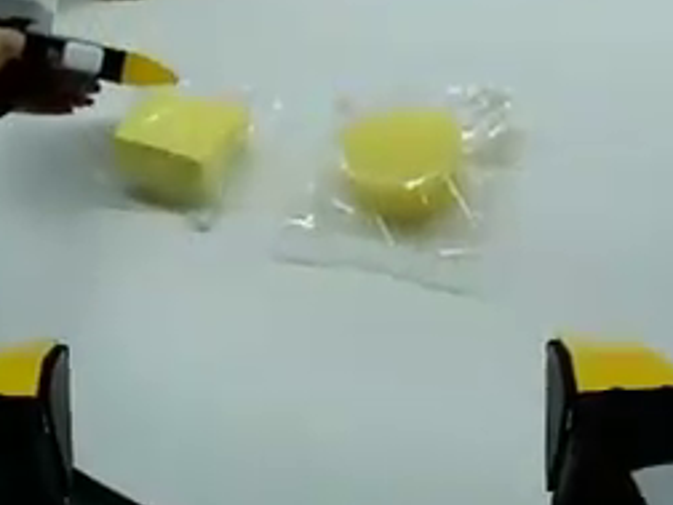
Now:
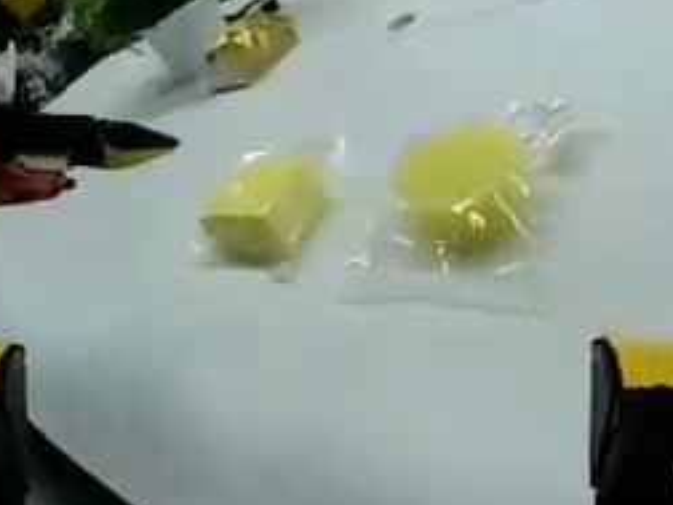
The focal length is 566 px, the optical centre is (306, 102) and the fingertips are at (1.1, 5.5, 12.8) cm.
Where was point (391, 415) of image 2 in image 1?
[345, 385]
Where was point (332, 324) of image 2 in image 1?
[271, 282]
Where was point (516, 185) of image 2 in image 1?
[466, 172]
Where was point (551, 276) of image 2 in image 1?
[492, 262]
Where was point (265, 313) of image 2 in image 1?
[195, 262]
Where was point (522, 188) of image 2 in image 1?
[470, 176]
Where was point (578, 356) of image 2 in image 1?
[531, 356]
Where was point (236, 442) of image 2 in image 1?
[179, 401]
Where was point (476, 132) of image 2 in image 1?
[422, 111]
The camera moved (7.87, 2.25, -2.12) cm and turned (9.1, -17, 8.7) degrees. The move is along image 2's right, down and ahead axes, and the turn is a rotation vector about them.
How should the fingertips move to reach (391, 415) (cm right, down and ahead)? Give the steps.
In image 1: (345, 385)
Lens distortion: noticeable, but triangulation still works here
Corrected for the turn = (345, 385) rotated by (-9.1, 17, -8.7) degrees = (597, 514)
Shift in x = 597 − 391 = 206 px
Pixels from centre = 597 − 306 = 291 px
Depth = (focal length × move right − pixels from centre × move ahead) / shift = (566 × 7.87 − 291 × (-2.12)) / 206 = (4454.42 − (-616.92)) / 206 = 5071.34 / 206 = 24.6 cm
Right of the camera ≈ 4.2 cm
Down from the camera ≈ 15.4 cm
From the fingertips = (right, down, depth) − fingertips = (4.2, 15.4, 24.6) − (1.1, 5.5, 12.8) = (3.1, 9.9, 11.8) cm
Between the fingers? no
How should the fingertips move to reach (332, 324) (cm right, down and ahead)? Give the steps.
In image 1: (271, 282)
Lens distortion: small
Corrected for the turn = (271, 282) rotated by (-9.1, 17, -8.7) degrees = (483, 386)
Shift in x = 483 − 332 = 151 px
Pixels from centre = 483 − 306 = 177 px
Depth = (focal length × move right − pixels from centre × move ahead) / shift = (566 × 7.87 − 177 × (-2.12)) / 151 = (4454.42 − (-375.24)) / 151 = 4829.66 / 151 = 32.0 cm
Right of the camera ≈ 1.6 cm
Down from the camera ≈ 13.3 cm
From the fingertips = (right, down, depth) − fingertips = (1.6, 13.3, 32.0) − (1.1, 5.5, 12.8) = (0.5, 7.8, 19.2) cm
Between the fingers? no
